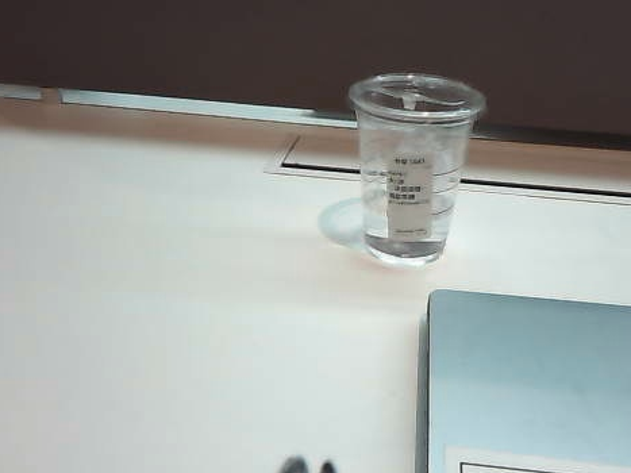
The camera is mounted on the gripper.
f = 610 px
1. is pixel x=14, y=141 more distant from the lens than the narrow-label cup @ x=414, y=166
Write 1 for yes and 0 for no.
1
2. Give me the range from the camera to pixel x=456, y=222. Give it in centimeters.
52.0cm
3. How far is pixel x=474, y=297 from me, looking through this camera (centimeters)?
38.4cm
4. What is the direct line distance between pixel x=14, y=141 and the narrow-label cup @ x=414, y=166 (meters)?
0.464m
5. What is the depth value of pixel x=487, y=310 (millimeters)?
373mm
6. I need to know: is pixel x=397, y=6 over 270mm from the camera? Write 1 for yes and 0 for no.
1
